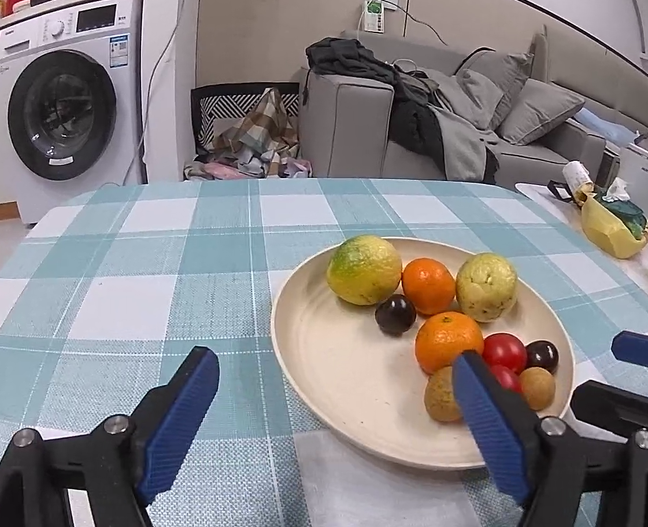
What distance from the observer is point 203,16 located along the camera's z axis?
1504 mm

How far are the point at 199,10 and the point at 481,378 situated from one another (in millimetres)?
2098

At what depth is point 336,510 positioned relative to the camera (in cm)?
16.2

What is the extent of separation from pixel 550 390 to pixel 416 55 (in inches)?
79.87

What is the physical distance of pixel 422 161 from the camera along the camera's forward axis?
52.99 inches

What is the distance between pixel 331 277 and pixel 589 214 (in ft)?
2.663

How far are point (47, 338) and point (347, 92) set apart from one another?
1.172 m

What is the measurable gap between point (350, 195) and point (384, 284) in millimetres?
262

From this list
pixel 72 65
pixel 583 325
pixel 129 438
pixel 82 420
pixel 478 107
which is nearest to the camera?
pixel 129 438

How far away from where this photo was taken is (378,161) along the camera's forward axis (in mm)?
1312

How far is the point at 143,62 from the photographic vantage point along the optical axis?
1104mm

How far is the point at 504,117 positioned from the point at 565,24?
1.376 m

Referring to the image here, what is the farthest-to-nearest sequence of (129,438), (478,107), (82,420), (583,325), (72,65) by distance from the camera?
(478,107) → (72,65) → (583,325) → (82,420) → (129,438)

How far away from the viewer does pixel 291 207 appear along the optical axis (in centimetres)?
46.8

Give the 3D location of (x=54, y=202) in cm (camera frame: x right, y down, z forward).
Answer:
(-126.0, -27.4, 129.4)

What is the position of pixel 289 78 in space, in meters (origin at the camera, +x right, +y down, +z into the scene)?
(-0.202, -1.037, 1.811)

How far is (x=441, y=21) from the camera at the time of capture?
172.0cm

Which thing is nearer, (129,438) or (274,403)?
(129,438)

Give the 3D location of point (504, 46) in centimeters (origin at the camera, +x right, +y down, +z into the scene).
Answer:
(120.0, -145.3, 183.7)

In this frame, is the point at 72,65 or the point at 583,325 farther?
the point at 72,65

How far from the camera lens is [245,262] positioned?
1.171 feet

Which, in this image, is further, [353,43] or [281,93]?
[281,93]

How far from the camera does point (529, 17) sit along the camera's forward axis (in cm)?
172.4
